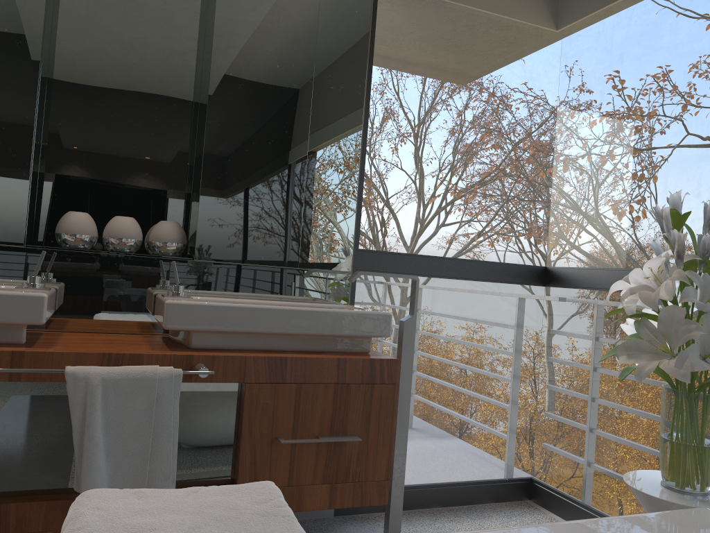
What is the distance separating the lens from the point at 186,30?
2.44 m

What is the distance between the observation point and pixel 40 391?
168 cm

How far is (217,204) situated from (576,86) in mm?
4235

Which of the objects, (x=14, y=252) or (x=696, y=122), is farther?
(x=696, y=122)

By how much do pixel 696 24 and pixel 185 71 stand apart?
3.88m

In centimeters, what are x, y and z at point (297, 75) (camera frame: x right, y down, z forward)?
(-22, -71, 237)

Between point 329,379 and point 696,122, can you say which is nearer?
point 329,379

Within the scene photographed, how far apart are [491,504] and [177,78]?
2253 millimetres

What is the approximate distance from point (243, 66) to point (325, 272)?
0.84 m

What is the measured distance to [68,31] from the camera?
228 cm

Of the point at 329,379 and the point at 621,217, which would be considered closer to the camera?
the point at 329,379

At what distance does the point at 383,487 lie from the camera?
202 cm

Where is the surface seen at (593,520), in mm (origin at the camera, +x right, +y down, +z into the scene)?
(493, 537, 1269)

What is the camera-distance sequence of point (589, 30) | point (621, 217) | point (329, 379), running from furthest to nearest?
1. point (621, 217)
2. point (589, 30)
3. point (329, 379)

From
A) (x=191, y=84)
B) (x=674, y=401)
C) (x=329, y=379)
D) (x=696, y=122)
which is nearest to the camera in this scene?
(x=674, y=401)

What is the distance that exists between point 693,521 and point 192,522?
1079 millimetres

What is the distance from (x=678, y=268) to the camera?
61.9 inches

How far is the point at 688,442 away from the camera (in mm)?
1562

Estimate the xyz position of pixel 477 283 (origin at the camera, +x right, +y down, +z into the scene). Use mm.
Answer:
(1050, 199, 5276)

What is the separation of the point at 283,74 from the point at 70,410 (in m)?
1.41

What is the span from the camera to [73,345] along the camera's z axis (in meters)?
1.77

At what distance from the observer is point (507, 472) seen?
733cm

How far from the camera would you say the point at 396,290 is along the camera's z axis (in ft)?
16.4
